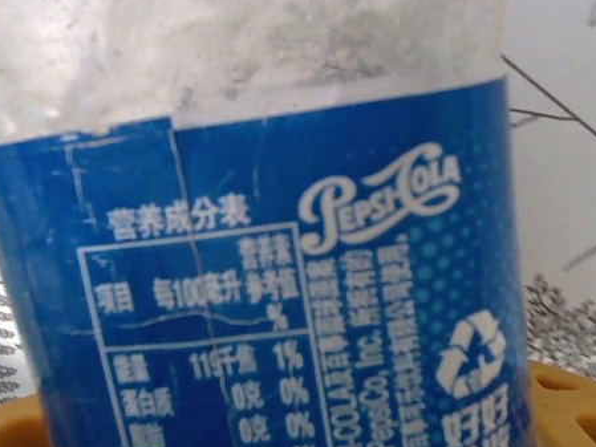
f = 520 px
> What depth would a depth sensor at the camera report for point x=555, y=33? A rough figure will do. Tell me briefly.
Roughly 3 in from the viewpoint.
> How far does the camera sit from point x=162, y=153? A rough figure will do. Tell me briefly.
Approximately 2 in.
> What is the true 3D distance from point x=567, y=8 to point x=142, y=330? A rough figure will do. Answer in a sentence.
It comes to 3 in.
> Work out which of point x=523, y=57 and point x=308, y=208 is closer to the camera. Tell me briefly.
point x=308, y=208
> What's the z-distance of point x=142, y=330 from the camera? A rough figure will do. Answer in a sentence.
I'd say 2 in.
> How far off is point x=595, y=165 from point x=555, y=33? A rough figure will do. Tell me briefly.
About 1 in apart.
